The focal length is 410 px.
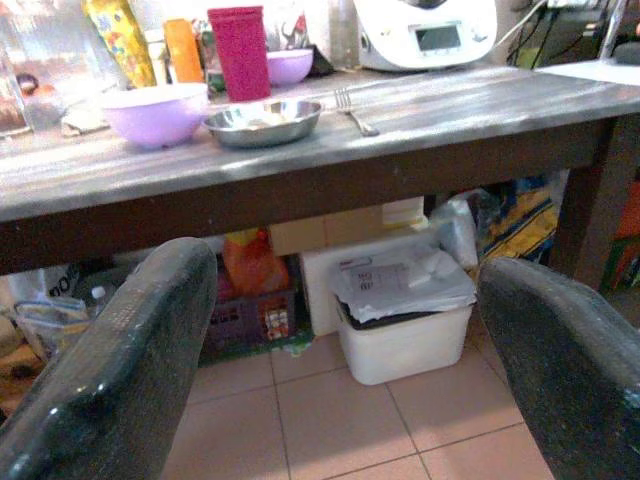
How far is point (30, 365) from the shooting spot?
42.39 inches

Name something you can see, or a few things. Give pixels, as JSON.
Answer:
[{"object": "steel bowl", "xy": [262, 121]}]

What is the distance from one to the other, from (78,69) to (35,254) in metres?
0.608

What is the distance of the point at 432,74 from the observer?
0.837m

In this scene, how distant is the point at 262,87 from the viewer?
78.1 cm

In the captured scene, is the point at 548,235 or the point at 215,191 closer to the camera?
the point at 215,191

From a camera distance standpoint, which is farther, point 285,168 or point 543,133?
point 543,133

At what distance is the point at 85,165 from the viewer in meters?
0.531

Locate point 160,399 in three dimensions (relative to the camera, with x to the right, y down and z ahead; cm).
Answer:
(-2.7, 2.7, 6.8)

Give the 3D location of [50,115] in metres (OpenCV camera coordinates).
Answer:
(-0.501, -0.231, 0.745)

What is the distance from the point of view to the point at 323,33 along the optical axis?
0.984 meters

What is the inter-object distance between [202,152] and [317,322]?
0.781m

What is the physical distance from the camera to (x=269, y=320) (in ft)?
3.870

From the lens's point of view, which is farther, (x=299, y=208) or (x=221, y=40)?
(x=221, y=40)

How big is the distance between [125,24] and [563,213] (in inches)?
37.22

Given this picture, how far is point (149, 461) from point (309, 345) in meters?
1.178

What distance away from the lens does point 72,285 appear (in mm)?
1086

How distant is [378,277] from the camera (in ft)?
3.314
